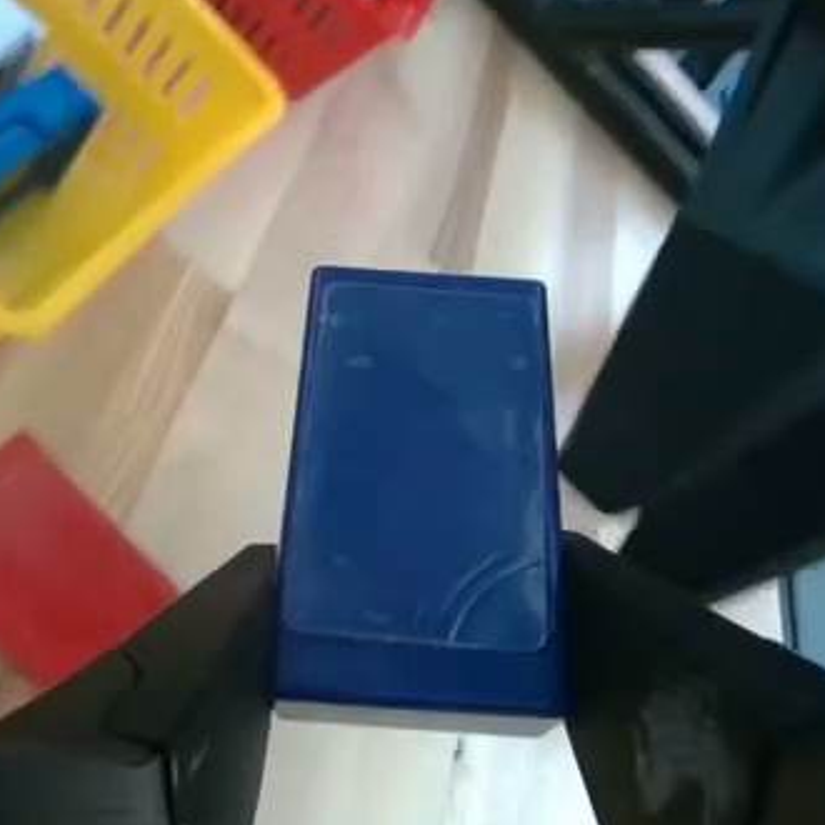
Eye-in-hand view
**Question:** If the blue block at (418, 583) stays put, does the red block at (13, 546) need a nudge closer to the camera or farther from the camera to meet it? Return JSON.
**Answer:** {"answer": "closer"}

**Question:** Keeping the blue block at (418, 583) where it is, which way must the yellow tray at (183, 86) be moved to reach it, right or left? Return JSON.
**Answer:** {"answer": "right"}

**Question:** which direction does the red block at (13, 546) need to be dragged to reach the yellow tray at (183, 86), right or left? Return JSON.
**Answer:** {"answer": "right"}

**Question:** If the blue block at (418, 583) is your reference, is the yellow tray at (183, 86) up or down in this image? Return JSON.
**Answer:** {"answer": "up"}

